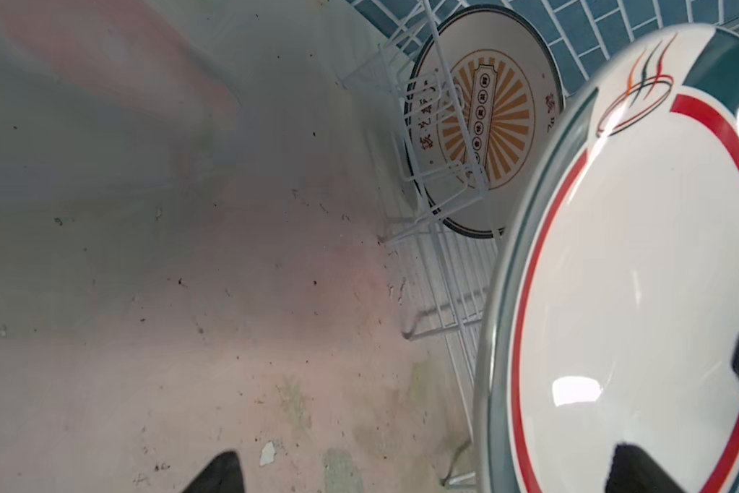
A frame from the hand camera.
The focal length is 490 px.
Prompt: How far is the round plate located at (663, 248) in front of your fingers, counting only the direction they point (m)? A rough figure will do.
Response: About 0.09 m

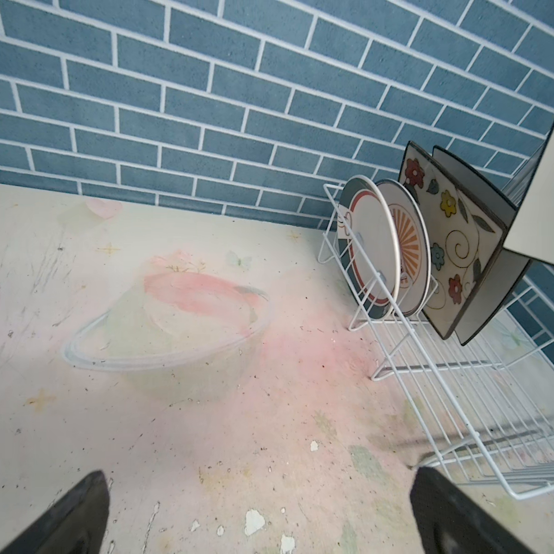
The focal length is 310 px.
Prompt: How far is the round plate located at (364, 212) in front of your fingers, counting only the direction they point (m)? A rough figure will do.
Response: About 0.38 m

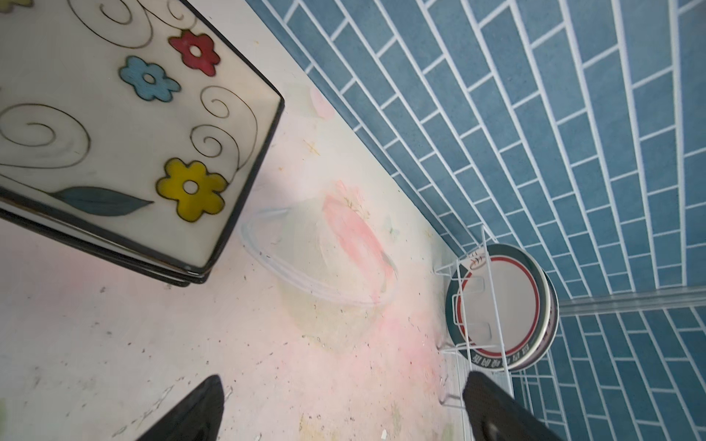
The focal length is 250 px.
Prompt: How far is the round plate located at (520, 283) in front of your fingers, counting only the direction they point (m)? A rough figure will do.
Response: About 0.25 m

